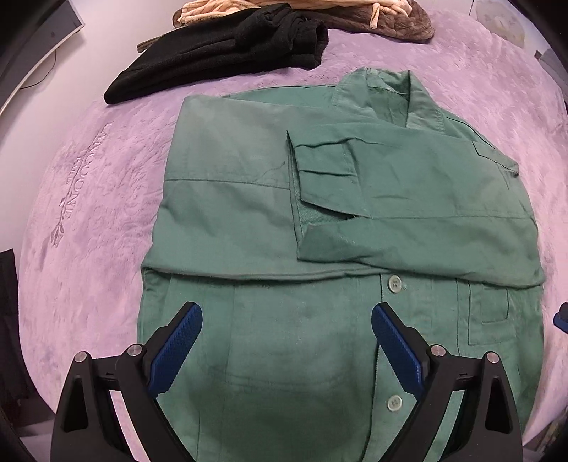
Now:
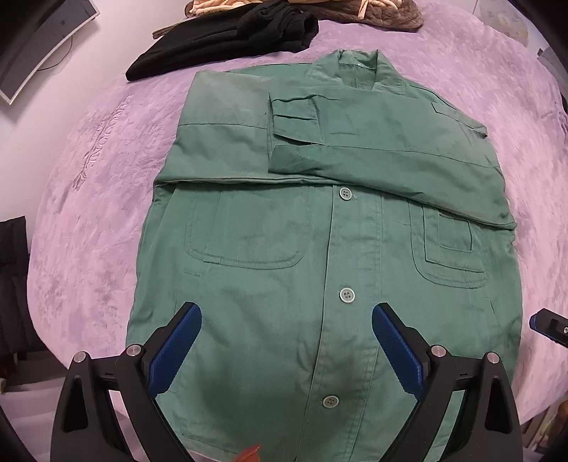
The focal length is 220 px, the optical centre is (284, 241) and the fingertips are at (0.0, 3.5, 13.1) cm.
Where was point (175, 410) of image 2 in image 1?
out of view
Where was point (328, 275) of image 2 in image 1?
[376, 388]
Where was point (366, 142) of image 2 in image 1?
[416, 209]
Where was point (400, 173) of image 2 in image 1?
[453, 250]
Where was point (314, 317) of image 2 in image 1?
[361, 433]
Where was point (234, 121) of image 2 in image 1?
[243, 177]
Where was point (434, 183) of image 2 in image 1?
[484, 256]
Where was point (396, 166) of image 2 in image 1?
[449, 239]
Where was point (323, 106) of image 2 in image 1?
[362, 154]
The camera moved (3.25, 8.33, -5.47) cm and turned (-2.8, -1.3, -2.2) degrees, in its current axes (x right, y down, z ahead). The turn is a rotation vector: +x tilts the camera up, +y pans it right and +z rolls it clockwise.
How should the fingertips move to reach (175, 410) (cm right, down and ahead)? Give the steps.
Match in image 1: out of view, so can't triangulate
Depth by eye ≈ 15.5 cm
Right of the camera ≈ -11.3 cm
Down from the camera ≈ 17.3 cm
From the fingertips = (right, down, depth) - fingertips = (-11.3, 17.3, 15.5) - (0.0, 3.5, 13.1) = (-11.3, 13.8, 2.4) cm
Would closing now pinch that exact spot? no
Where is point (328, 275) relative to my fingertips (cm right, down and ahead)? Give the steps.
Match in image 1: (376, 388)
Lens distortion: too large to triangulate
Depth by eye ≈ 19.3 cm
Right of the camera = (x - centre x) * depth / focal length = (328 - 284) * 19.3 / 220 = 3.9 cm
Down from the camera = (y - centre y) * depth / focal length = (275 - 241) * 19.3 / 220 = 3.0 cm
From the fingertips = (right, down, depth) - fingertips = (3.9, 3.0, 19.3) - (0.0, 3.5, 13.1) = (3.9, -0.5, 6.2) cm
Would closing now pinch that exact spot? no
